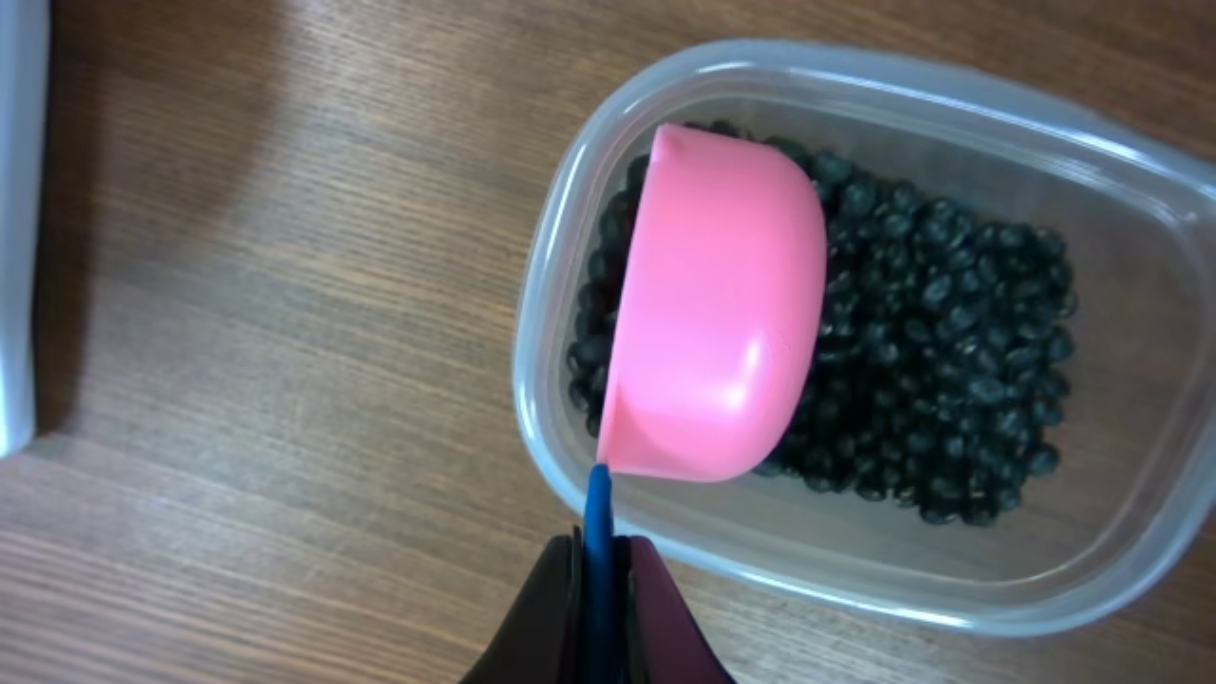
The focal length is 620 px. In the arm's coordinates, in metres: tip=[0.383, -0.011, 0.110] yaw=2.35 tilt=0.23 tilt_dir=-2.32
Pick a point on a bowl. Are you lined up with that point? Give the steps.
Bowl: at (1116, 513)
Where the gripper would land: (604, 434)
Gap right in the picture ≈ 0.181 m
Gap up in the picture ≈ -0.048 m
Picture right, in the arm's axes = (cos(yaw), sin(yaw)) = (cos(2.35), sin(2.35)) = (-0.703, 0.711)
Picture up, in the arm's axes = (-sin(yaw), cos(yaw)) = (-0.711, -0.703)
Move = gap right × picture right + gap up × picture up = 0.181 × (-0.703, 0.711) + (-0.048) × (-0.711, -0.703) = (-0.093, 0.162) m
Goal = tip + move = (0.383, -0.011) + (-0.093, 0.162) = (0.290, 0.151) m
Length of the move = √((-0.093)² + 0.162²) = 0.187 m
Lined up (within 0.02 m)? 0.187 ≥ 0.02, so no
